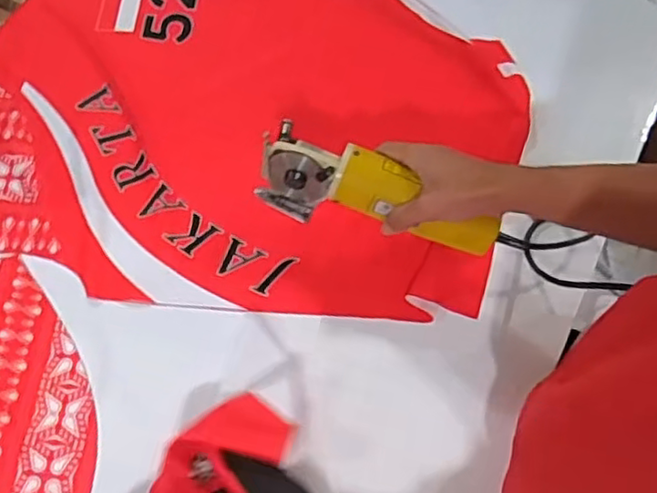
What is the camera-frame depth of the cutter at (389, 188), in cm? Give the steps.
Opposite edges: (262, 157), (496, 240)
True size parallel to the image plane ≈ 24.9 cm
Apparent size = √((496 − 262)² + (240 − 157)²) = 248 px
Focal length ≈ 650 px
Depth = focal length × true size / apparent size = 650 × 24.9 / 248 = 65.3 cm
